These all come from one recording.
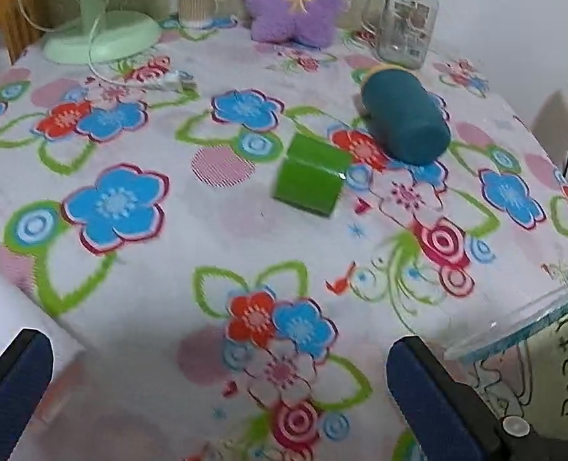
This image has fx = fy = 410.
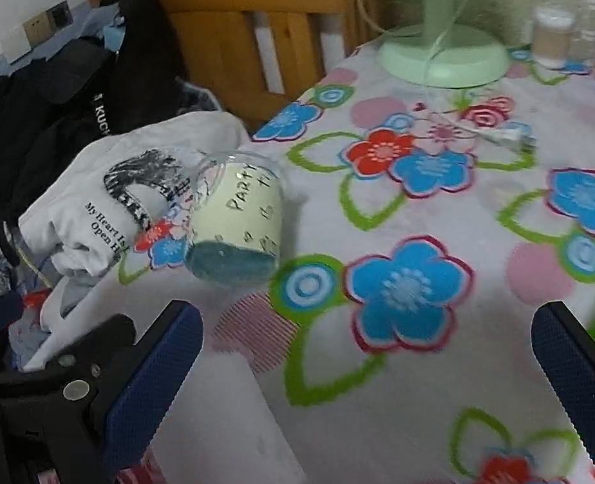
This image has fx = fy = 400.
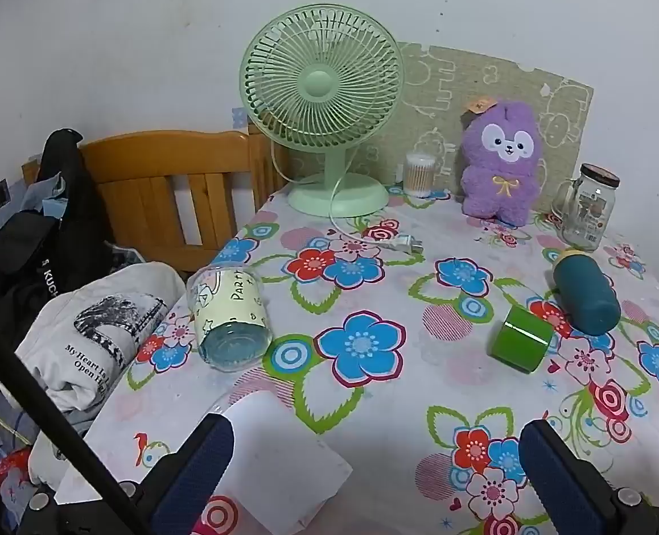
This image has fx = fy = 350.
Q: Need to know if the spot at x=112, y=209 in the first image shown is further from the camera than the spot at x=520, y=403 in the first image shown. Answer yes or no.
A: yes
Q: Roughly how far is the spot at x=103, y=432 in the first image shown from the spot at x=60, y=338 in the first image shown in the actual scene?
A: 2.4in
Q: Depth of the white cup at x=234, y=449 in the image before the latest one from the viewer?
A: 6.3in
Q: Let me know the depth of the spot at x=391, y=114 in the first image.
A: 14.3in
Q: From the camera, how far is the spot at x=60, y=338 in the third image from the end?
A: 6.7in
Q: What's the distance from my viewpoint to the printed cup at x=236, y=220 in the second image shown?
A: 9.6in
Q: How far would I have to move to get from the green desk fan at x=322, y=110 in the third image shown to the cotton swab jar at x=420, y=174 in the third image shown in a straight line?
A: 10.0in
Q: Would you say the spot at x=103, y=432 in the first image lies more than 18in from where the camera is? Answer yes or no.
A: no
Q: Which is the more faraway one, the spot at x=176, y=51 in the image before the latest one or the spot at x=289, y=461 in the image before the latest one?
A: the spot at x=176, y=51 in the image before the latest one
